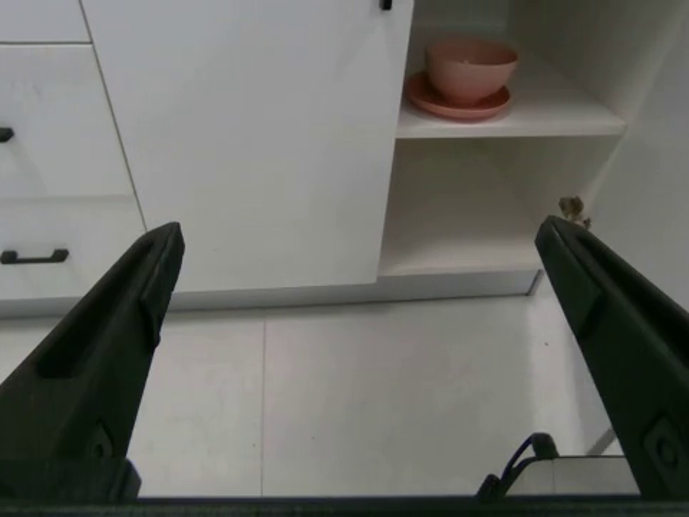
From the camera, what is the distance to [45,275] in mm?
791

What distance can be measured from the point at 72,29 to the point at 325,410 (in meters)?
0.659

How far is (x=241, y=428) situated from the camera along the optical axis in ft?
2.533

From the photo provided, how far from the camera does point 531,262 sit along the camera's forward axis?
922mm

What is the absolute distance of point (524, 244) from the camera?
0.954 metres

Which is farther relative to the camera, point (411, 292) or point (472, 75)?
point (411, 292)

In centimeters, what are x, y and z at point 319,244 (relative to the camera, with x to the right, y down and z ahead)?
(-4.2, -2.2, 79.8)

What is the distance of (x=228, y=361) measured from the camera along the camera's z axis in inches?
33.78

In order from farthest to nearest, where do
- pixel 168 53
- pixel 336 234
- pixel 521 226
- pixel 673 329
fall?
1. pixel 521 226
2. pixel 336 234
3. pixel 168 53
4. pixel 673 329

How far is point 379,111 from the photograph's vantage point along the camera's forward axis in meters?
0.651

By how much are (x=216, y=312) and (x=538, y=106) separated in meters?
0.692

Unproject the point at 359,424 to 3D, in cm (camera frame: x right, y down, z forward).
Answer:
(2.6, 28.0, 79.0)

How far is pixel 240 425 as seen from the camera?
776mm

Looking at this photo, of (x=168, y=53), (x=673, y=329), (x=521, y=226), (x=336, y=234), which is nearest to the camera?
(x=673, y=329)

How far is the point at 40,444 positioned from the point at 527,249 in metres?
0.963

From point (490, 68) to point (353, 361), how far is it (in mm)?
541

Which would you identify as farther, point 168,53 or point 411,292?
point 411,292

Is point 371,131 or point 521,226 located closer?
point 371,131

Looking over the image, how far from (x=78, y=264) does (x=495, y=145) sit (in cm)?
94.1

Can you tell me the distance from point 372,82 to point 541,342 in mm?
606

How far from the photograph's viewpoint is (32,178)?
674 mm

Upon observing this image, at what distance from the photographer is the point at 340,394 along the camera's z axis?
82.6 centimetres

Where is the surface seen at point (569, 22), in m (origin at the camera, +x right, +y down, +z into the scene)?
(0.411, -0.432, 0.877)
